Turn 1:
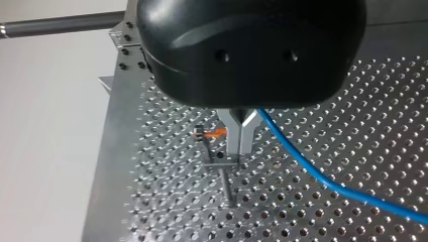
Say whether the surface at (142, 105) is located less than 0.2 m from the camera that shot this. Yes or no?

No

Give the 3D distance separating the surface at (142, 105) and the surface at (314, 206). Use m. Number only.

0.265

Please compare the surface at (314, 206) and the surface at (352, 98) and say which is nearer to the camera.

surface at (314, 206)

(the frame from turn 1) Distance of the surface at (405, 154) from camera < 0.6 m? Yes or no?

Yes

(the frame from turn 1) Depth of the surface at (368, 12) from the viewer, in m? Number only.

0.481

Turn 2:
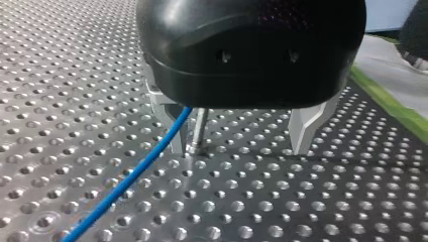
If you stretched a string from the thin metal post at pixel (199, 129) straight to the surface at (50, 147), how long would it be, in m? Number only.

0.103

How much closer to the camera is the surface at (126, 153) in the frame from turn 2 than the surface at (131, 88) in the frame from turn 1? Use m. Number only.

0.232

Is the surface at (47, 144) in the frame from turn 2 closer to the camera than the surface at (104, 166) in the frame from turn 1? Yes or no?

Yes

